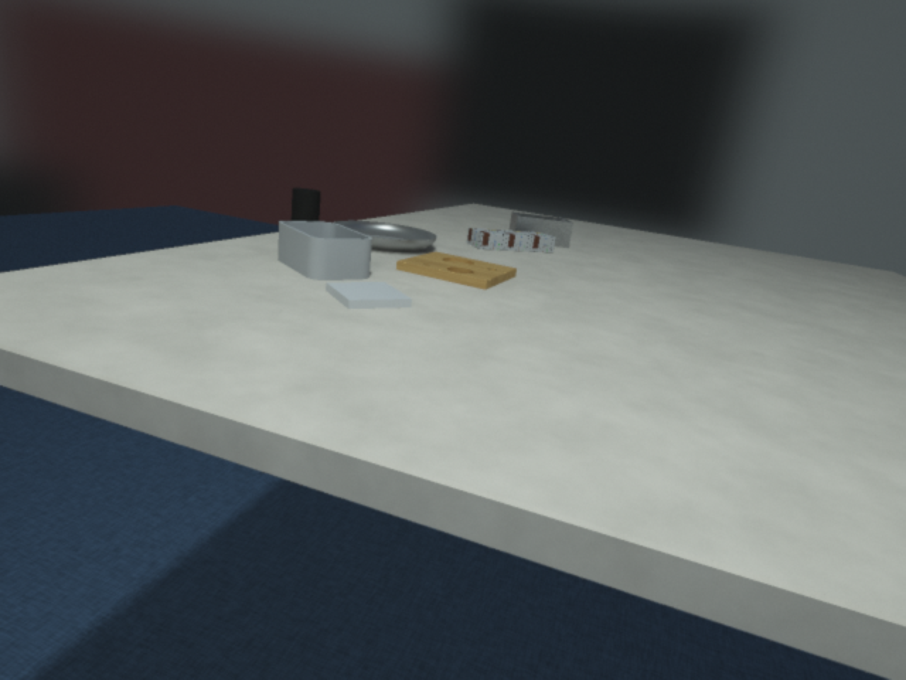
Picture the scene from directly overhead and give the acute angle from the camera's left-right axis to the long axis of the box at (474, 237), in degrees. Around 26°.
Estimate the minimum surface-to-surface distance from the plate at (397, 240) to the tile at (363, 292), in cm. Around 21 centimeters.
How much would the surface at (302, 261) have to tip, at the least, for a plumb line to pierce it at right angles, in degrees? Around 90°.
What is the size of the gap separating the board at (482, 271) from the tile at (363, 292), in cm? Around 10 centimeters.
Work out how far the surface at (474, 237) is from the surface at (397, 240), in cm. Around 20 centimeters.
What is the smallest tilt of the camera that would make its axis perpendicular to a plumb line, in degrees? Around 18°.
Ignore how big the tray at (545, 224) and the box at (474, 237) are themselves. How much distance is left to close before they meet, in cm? Around 4 centimeters.
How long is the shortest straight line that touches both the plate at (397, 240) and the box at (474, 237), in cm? Around 9 centimeters.
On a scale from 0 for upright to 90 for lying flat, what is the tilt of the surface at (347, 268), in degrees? Around 0°.
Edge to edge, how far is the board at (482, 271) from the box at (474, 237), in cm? Around 16 centimeters.
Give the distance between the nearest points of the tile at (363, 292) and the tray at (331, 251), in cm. Around 4 centimeters.
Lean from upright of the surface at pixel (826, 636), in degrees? Around 0°.
